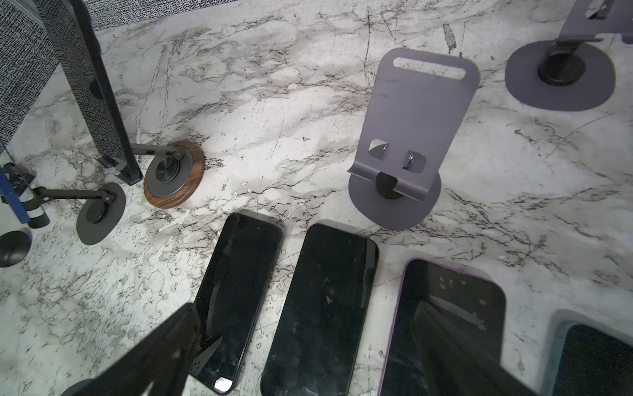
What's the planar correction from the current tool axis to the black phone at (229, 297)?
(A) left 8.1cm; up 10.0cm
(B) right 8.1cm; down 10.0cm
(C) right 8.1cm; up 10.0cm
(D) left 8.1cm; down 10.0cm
D

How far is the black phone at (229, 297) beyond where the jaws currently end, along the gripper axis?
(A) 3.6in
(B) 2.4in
A

